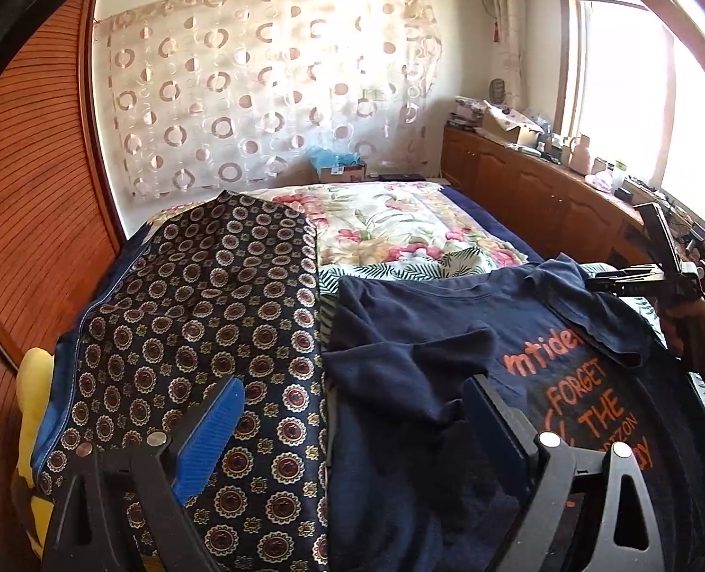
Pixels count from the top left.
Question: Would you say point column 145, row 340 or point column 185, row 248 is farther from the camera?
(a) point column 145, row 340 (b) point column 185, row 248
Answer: (b)

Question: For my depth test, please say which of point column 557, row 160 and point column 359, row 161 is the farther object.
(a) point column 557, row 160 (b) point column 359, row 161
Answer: (b)

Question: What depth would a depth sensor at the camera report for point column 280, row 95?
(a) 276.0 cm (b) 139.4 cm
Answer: (b)

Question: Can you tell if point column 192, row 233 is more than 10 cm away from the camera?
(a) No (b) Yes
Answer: (b)

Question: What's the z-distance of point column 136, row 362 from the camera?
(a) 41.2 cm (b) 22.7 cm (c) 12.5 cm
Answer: (c)

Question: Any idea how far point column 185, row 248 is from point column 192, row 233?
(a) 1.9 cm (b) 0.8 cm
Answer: (a)

